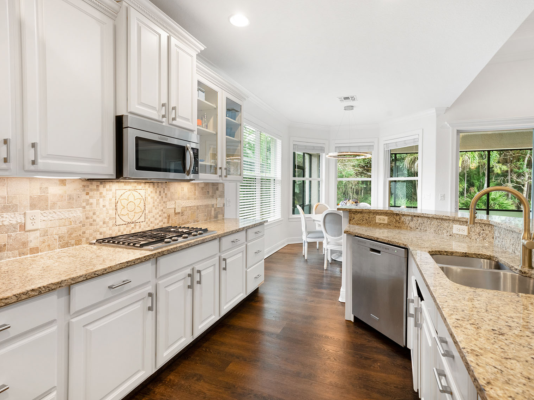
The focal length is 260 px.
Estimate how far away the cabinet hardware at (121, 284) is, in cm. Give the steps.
Endpoints: (108, 288), (130, 280)
Real size: about 13.4 cm
Apparent size = sqrt((130 - 108)^2 + (288 - 280)^2) = 23 px
Distance from the camera = focal length * real size / apparent size = 260 * 13.4 / 23 = 151.5 cm
